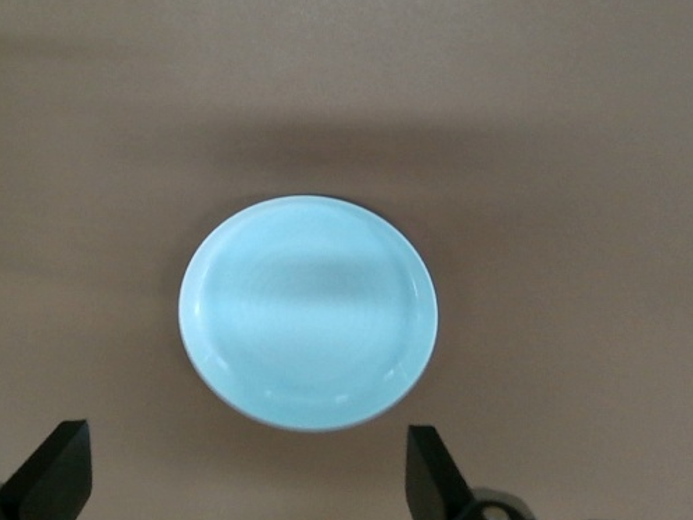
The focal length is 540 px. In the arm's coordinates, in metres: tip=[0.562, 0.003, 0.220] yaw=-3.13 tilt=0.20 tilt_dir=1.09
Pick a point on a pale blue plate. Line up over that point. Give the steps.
Pale blue plate: at (308, 306)
Where the gripper would land: (300, 236)
Error right in the image ~ 0.005 m
Error up in the image ~ -0.052 m
Image right, in the arm's axes = (cos(yaw), sin(yaw)) = (cos(-3.13), sin(-3.13)) = (-1.000, -0.012)
Image up, in the arm's axes = (-sin(yaw), cos(yaw)) = (0.012, -1.000)
Move = error right * image right + error up * image up = 0.005 * (-1.000, -0.012) + (-0.052) * (0.012, -1.000) = (-0.006, 0.052) m
New position = tip + move = (0.562, 0.003) + (-0.006, 0.052) = (0.556, 0.055) m
Length of the move = sqrt((-0.006)**2 + 0.052**2) = 0.052 m
Lined up to begin with (within 0.02 m)? 0.052 >= 0.02, so no
